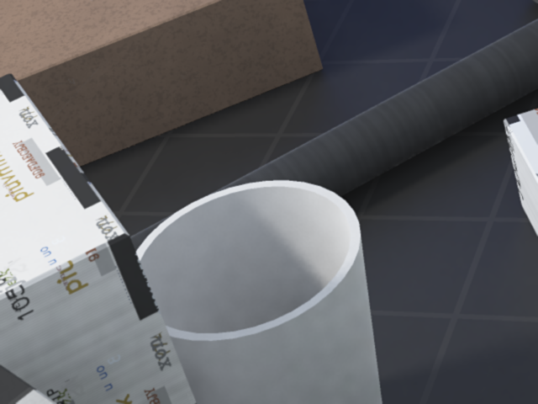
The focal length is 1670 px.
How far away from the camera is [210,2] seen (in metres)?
0.70

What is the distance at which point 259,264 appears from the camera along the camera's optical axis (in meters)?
0.54

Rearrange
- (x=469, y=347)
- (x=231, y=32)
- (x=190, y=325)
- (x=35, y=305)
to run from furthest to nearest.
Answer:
(x=231, y=32) > (x=469, y=347) > (x=190, y=325) > (x=35, y=305)

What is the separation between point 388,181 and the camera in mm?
660

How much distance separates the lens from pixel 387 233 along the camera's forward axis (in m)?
0.63

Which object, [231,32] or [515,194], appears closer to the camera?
[515,194]

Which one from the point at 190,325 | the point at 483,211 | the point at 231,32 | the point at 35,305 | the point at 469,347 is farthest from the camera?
the point at 231,32

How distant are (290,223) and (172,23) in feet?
0.64

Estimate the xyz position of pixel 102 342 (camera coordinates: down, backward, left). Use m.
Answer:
(0.032, -0.383, 0.038)

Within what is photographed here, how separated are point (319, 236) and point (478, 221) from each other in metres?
0.12

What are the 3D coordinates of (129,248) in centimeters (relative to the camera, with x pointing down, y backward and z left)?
(1.0, -37.4, 3.1)

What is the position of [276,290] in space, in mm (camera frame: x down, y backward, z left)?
(29, -547, -3)

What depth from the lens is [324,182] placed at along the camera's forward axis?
642 mm

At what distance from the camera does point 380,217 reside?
64.3 centimetres

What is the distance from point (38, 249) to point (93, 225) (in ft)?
0.04

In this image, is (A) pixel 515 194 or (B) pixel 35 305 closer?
(B) pixel 35 305

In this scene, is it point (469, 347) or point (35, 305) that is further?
point (469, 347)

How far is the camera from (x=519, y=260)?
601 mm

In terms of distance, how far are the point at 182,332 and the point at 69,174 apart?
9.7 centimetres

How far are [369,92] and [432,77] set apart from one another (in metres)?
0.06

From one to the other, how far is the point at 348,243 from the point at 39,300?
0.524 feet

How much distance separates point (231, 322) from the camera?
1.797ft

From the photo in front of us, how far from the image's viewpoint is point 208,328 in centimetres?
54.2
